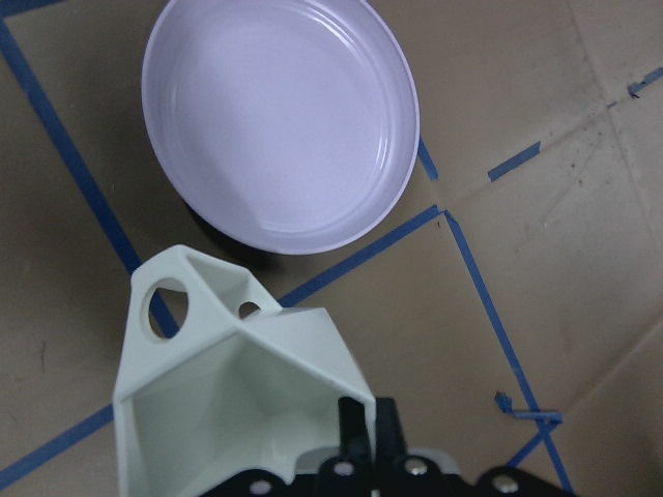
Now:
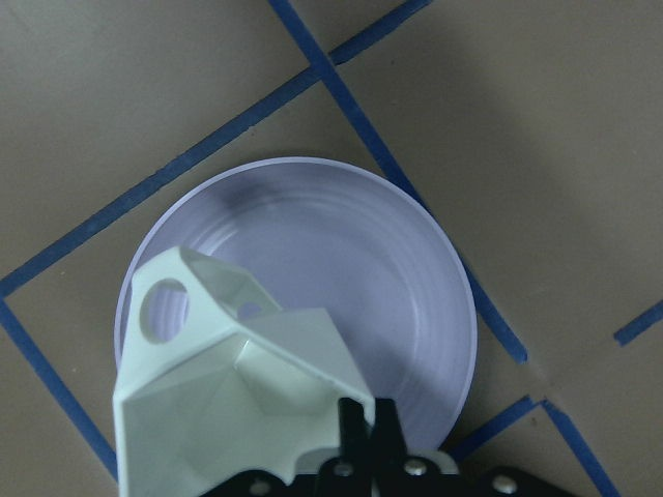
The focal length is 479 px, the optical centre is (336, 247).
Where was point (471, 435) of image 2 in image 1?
[397, 228]
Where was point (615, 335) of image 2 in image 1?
[488, 173]
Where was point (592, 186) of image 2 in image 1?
[482, 69]
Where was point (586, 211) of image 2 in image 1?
[478, 85]
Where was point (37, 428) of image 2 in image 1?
[16, 155]
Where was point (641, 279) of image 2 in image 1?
[504, 139]
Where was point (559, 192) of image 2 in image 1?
[464, 67]
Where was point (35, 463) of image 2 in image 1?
[7, 191]
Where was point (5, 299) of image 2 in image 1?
[3, 18]
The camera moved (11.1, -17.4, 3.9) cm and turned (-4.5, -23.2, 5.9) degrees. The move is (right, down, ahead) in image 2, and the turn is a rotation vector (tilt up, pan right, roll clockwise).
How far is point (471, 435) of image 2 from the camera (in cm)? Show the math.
Same point in image 1: (397, 228)
Lens distortion: small
Corrected for the turn = (397, 228) rotated by (4.5, 23.2, -5.9) degrees = (614, 166)
Disparity in y = 166 - 435 = -269 px
Pixels from centre = 166 - 247 = -81 px
Depth = (focal length * move down - pixels from centre * move ahead) / disparity = (479 * (-17.4) - (-81) * 3.9) / (-269) = (-8334.6 - (-315.9)) / (-269) = -8018.7 / (-269) = 29.8 cm
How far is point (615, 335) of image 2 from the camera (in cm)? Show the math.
Same point in image 1: (488, 173)
Lens distortion: small
Corrected for the turn = (488, 173) rotated by (4.5, 23.2, -5.9) degrees = (741, 77)
Disparity in y = 77 - 335 = -258 px
Pixels from centre = 77 - 247 = -170 px
Depth = (focal length * move down - pixels from centre * move ahead) / disparity = (479 * (-17.4) - (-170) * 3.9) / (-258) = (-8334.6 - (-663)) / (-258) = -7671.6 / (-258) = 29.7 cm
